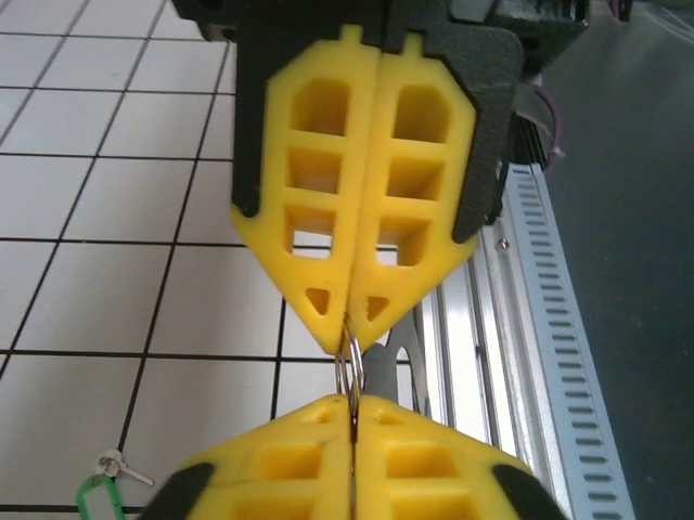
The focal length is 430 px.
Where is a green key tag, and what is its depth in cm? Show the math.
Location: (98, 495)
Endpoints: (77, 497), (118, 497)
Apparent span = 118 - 77 = 41 px
True span ≈ 2.6 cm
Depth = focal length * true span / apparent span = 430 * 2.6 / 41 = 27.3 cm
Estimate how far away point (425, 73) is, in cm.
7.9
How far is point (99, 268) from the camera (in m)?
0.354
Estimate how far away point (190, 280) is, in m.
0.351
